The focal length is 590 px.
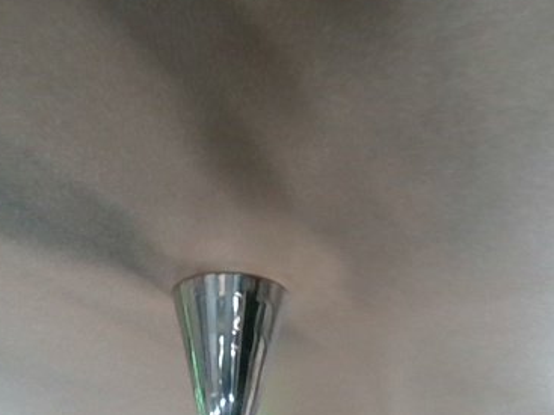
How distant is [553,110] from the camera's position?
4.74 inches

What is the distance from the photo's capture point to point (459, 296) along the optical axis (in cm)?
20.6

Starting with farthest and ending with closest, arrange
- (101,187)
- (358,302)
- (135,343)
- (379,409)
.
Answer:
(379,409)
(135,343)
(358,302)
(101,187)

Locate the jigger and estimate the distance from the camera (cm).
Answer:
[224, 402], 18.0 cm

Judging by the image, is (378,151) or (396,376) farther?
(396,376)

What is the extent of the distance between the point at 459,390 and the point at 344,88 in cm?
26.7

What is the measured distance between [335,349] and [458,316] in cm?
6.0

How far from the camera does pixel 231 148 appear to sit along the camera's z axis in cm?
13.0

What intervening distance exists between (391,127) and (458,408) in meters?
0.304

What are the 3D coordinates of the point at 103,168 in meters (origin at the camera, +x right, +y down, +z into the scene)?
(-0.040, -0.009, 0.135)

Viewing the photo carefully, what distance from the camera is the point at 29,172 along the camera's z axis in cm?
13.7

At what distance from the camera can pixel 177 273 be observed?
0.612 feet

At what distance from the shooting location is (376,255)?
176 mm

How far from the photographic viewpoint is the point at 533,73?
11.2 centimetres

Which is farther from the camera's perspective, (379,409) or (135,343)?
(379,409)

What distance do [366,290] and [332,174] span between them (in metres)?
0.072

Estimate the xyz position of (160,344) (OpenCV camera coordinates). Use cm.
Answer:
(-5.1, 6.0, 24.9)

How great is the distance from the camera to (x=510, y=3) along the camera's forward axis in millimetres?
98
